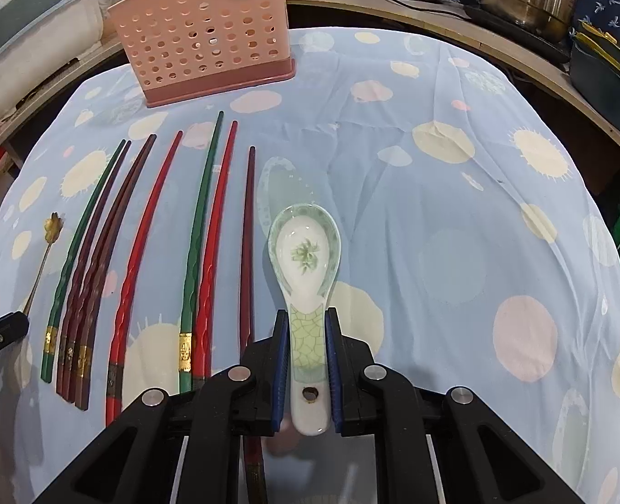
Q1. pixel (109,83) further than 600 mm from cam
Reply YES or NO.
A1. NO

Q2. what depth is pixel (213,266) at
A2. 15.1 cm

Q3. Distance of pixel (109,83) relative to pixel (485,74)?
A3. 56.8 cm

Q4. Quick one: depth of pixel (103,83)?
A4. 33.1 cm

